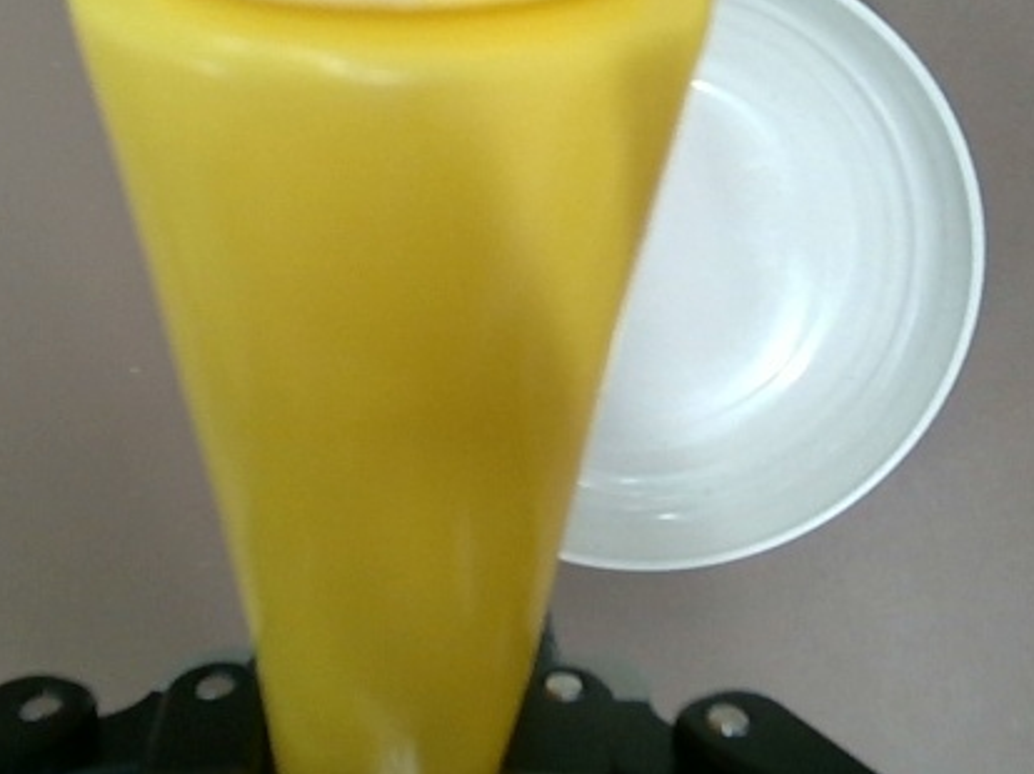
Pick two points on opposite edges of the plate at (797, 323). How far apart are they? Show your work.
Physical size ~ 17.3 cm
Edge pixels: (742, 556), (864, 5)
Size in the image = sqrt((864 - 742)**2 + (556 - 5)**2) = 564 px
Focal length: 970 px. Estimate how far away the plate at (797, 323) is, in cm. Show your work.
Depth = focal length * physical size / size in the image = 970 * 17.3 / 564 = 29.8 cm
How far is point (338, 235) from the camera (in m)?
0.094
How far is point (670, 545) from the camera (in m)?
0.316
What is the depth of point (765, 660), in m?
0.349
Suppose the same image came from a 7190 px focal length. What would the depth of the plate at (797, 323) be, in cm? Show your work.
Depth = focal length * physical size / size in the image = 7190 * 17.3 / 564 = 220.5 cm
